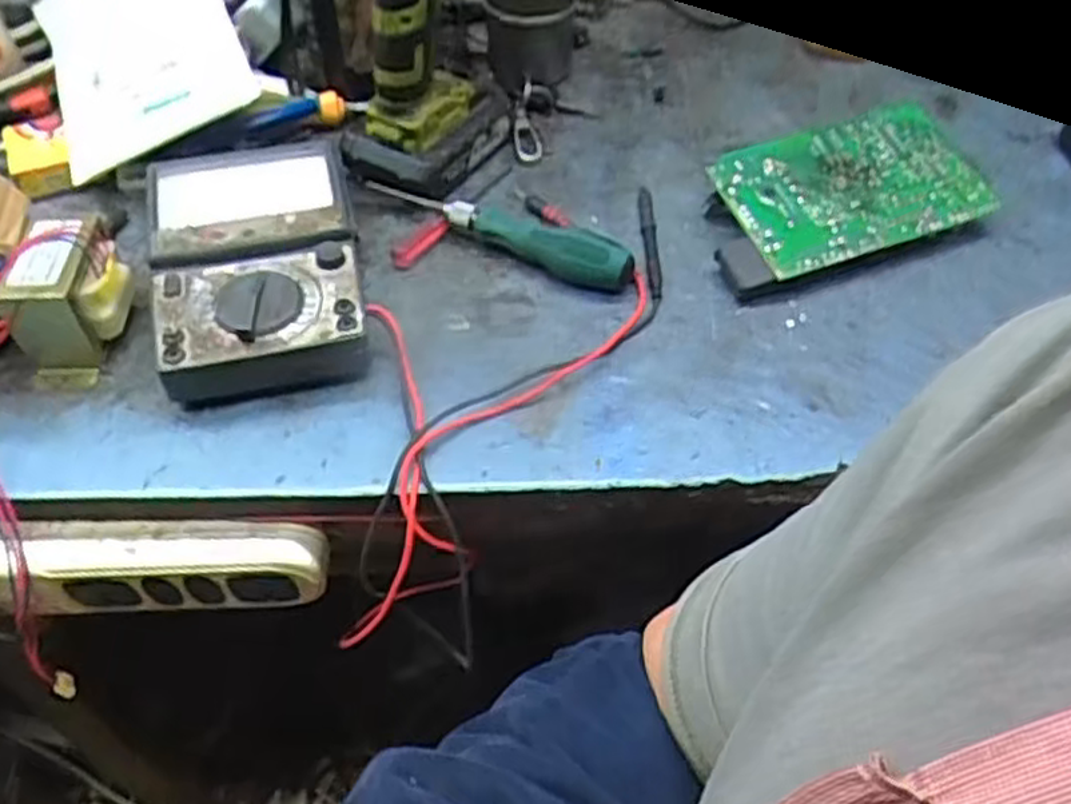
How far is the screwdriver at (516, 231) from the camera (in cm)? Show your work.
Edge pixels: (366, 186), (633, 274)
Physical span across the line of sight ~ 17.1 cm
Apparent span = sqrt((633 - 366)**2 + (274 - 186)**2) = 281 px
Focal length ~ 930 px
Distance = focal length * physical span / apparent span = 930 * 17.1 / 281 = 56.6 cm
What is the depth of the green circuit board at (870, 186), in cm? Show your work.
Edge pixels: (717, 254), (984, 175)
Physical span across the line of sight ~ 17.5 cm
Apparent span = sqrt((984 - 717)**2 + (254 - 175)**2) = 278 px
Distance = focal length * physical span / apparent span = 930 * 17.5 / 278 = 58.5 cm
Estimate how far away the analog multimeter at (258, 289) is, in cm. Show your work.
Edge pixels: (258, 149), (258, 395)
Physical span across the line of sight ~ 13.9 cm
Apparent span = 395 - 149 = 246 px
Distance = focal length * physical span / apparent span = 930 * 13.9 / 246 = 52.5 cm
